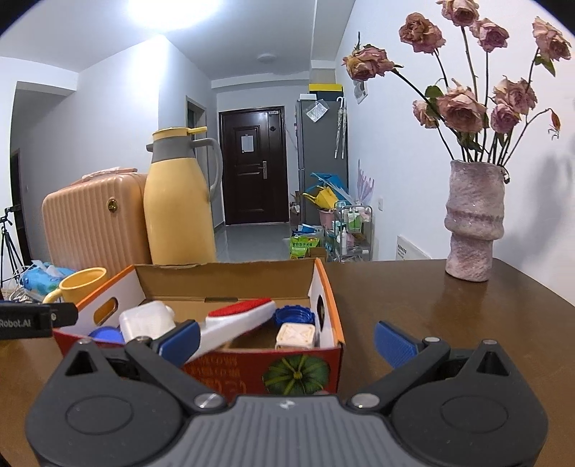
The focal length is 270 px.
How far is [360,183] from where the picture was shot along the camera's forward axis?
230.3 cm

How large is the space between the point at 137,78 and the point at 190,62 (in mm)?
1090

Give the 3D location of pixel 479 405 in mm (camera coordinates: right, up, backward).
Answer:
(46, -35, -45)

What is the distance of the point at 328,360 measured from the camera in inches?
8.24

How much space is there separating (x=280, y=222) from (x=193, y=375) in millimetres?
4574

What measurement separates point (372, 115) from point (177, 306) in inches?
75.87

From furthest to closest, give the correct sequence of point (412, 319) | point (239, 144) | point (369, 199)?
point (239, 144) → point (369, 199) → point (412, 319)

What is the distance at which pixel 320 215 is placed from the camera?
2.816 meters

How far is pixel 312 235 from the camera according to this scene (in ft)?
9.341

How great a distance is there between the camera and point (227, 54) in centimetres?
284.5

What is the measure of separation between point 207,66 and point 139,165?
210.0cm

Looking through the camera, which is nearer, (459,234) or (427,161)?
(459,234)

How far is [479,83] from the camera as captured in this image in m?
0.522

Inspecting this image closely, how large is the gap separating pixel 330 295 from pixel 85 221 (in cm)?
51.8

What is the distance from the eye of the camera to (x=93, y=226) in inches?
17.74

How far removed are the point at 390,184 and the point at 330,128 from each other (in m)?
1.549

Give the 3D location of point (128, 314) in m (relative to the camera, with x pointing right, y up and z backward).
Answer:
(-0.186, -0.063, -0.267)

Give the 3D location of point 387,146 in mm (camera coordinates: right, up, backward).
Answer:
(634, 730, -1521)

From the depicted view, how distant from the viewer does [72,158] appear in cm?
235.6

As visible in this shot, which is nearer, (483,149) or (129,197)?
(483,149)

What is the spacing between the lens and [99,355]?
6.6 cm

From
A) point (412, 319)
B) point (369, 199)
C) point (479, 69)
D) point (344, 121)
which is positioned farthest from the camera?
point (344, 121)

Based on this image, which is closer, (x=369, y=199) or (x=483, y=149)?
(x=483, y=149)
